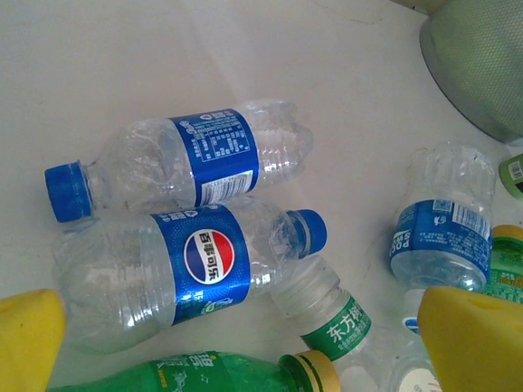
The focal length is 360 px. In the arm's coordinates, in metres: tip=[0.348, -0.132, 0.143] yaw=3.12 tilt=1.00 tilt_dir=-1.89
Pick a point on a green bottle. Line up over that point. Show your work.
Green bottle: pixel (206, 376)
Where the gripper would land: (164, 331)
Gap right in the image ≈ 0.018 m
Gap up in the image ≈ -0.018 m
Image right, in the arm's axes = (cos(yaw), sin(yaw)) = (cos(3.12), sin(3.12)) = (-1.000, 0.022)
Image up, in the arm's axes = (-sin(yaw), cos(yaw)) = (-0.022, -1.000)
Move = gap right × image right + gap up × image up = 0.018 × (-1.000, 0.022) + (-0.018) × (-0.022, -1.000) = (-0.018, 0.018) m
Goal = tip + move = (0.348, -0.132) + (-0.018, 0.018) = (0.330, -0.114) m
Distance to move = √((-0.018)² + 0.018²) = 0.025 m
Already lined up (within 0.02 m)? 0.025 ≥ 0.02, so no
